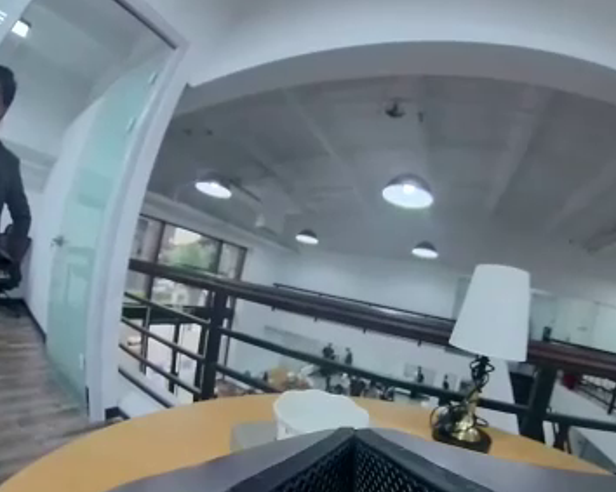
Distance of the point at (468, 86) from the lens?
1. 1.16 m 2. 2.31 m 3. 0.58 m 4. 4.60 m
2

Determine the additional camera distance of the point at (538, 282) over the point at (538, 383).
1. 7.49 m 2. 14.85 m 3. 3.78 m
3

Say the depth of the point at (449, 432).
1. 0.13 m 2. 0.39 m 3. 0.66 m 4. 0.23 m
2

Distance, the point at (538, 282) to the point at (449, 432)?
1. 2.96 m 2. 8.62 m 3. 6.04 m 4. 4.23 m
3

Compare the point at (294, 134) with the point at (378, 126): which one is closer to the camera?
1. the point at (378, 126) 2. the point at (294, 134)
1

